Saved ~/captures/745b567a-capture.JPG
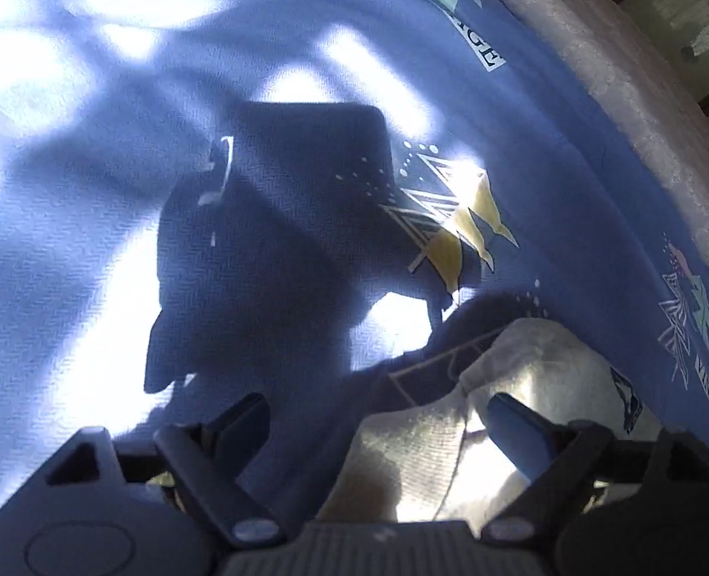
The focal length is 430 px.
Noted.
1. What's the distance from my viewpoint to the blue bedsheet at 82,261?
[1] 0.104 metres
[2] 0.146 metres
2
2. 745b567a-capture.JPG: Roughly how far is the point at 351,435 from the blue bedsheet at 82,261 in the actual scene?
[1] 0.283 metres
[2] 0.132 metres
2
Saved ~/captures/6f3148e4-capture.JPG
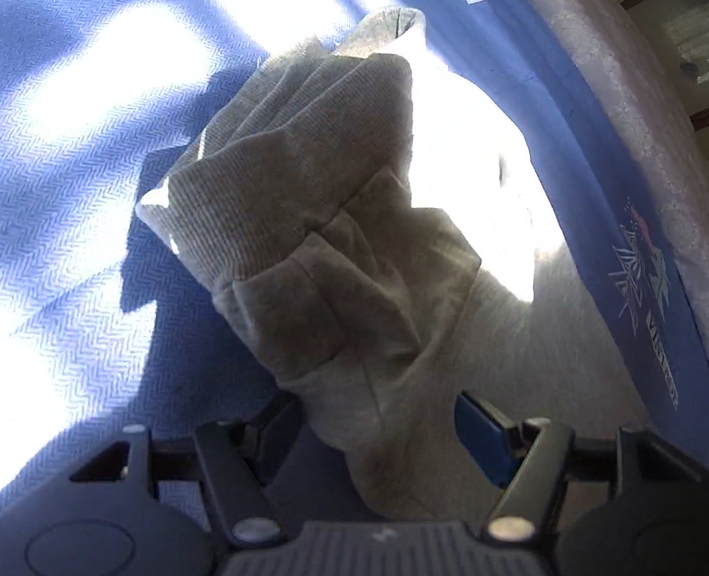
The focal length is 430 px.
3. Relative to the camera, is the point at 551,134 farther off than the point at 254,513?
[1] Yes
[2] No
1
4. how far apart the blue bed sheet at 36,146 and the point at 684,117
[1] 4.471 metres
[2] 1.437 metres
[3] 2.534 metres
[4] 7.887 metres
2
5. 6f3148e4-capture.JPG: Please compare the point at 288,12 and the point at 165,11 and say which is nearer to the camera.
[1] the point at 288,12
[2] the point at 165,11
2
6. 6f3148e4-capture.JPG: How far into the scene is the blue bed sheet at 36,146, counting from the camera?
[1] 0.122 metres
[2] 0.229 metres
1
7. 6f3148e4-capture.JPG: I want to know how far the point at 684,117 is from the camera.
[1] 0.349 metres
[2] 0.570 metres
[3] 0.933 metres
3
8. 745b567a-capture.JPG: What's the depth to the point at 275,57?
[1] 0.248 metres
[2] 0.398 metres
1
